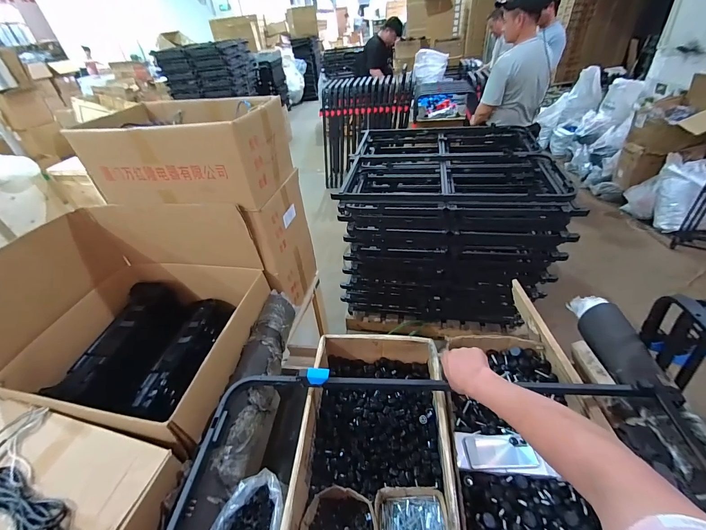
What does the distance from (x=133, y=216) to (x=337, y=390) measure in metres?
0.874

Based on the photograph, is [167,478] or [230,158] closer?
[167,478]

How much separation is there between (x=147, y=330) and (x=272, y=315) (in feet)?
1.506

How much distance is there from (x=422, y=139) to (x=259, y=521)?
6.956 feet

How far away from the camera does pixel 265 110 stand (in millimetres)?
928

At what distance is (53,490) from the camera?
25.42 inches

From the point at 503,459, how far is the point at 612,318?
52.7 centimetres

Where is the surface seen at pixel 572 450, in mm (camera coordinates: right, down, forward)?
(277, 234, 393)

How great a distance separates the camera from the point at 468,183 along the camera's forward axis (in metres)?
1.862

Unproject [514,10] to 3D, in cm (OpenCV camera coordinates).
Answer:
(97.0, -152.8, 186.9)

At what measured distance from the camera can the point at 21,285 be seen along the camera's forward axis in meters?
0.928

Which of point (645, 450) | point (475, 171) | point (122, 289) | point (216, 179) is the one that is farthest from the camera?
point (475, 171)

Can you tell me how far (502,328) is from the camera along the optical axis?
1802 mm

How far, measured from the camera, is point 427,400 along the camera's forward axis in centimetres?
90.1

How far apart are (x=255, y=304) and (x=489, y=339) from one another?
2.460 feet

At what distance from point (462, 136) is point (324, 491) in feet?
6.915

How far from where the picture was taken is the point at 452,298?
196.9 cm

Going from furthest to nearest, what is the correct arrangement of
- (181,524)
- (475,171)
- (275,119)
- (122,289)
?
(475,171) > (122,289) > (275,119) > (181,524)

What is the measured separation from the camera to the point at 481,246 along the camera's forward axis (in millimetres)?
1518

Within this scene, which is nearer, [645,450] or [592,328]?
[645,450]

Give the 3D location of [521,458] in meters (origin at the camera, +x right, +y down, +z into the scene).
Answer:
(0.403, 0.461, 0.744)

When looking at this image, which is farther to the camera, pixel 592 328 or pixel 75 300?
pixel 75 300

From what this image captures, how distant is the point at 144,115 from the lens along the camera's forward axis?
1.125 m
